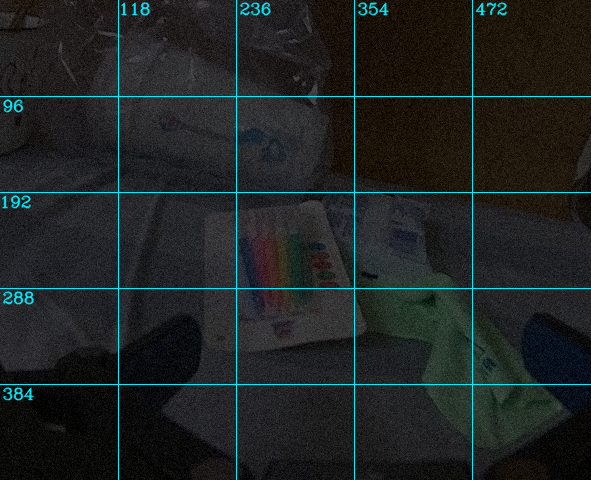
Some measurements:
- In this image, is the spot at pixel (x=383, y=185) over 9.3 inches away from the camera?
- Yes.
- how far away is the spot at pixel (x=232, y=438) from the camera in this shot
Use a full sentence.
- The spot at pixel (x=232, y=438) appears at a camera distance of 7 inches.
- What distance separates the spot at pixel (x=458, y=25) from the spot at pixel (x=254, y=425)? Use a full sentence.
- Measured point to point, the spot at pixel (x=458, y=25) and the spot at pixel (x=254, y=425) are 16 inches apart.
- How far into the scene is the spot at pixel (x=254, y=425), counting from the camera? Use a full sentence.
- The camera's distance to the spot at pixel (x=254, y=425) comes out to 7 inches.
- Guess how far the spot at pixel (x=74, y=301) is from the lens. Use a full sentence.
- Along the camera's viewing axis, the spot at pixel (x=74, y=301) is 8 inches out.
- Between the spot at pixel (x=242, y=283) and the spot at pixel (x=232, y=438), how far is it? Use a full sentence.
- The distance separating the spot at pixel (x=232, y=438) and the spot at pixel (x=242, y=283) is roughly 4 inches.
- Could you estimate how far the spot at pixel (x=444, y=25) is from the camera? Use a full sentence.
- The range from the camera to the spot at pixel (x=444, y=25) is 17 inches.
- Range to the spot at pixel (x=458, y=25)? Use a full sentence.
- The spot at pixel (x=458, y=25) is at a depth of 17 inches.
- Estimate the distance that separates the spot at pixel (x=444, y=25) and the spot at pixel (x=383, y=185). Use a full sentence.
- The 3D distance between the spot at pixel (x=444, y=25) and the spot at pixel (x=383, y=185) comes to 6 inches.
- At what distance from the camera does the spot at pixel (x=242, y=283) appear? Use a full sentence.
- Seen from the camera, the spot at pixel (x=242, y=283) lies at a depth of 10 inches.
